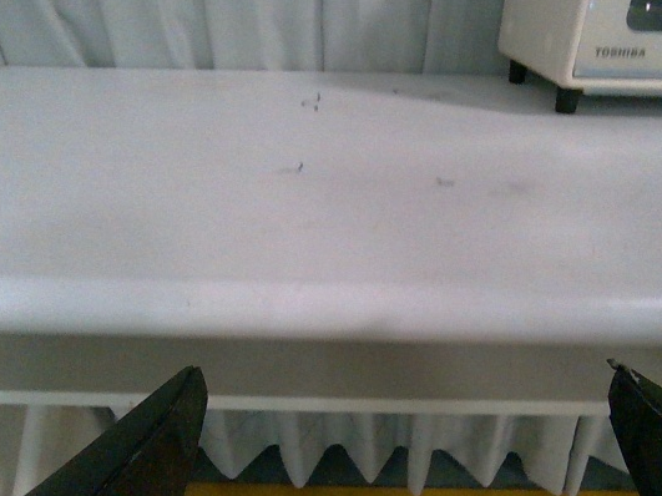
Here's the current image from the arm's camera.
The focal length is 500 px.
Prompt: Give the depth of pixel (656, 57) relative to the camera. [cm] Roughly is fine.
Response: Pixel (656, 57) is at a depth of 41 cm.

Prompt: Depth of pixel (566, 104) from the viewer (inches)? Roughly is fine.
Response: The z-distance from the camera to pixel (566, 104) is 17 in.

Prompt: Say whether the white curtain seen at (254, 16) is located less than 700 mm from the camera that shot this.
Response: Yep.

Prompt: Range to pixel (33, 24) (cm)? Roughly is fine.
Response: The camera is separated from pixel (33, 24) by 59 cm.

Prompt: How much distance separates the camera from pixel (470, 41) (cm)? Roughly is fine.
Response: Pixel (470, 41) appears at a camera distance of 58 cm.

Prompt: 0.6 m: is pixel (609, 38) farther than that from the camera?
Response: Nope.

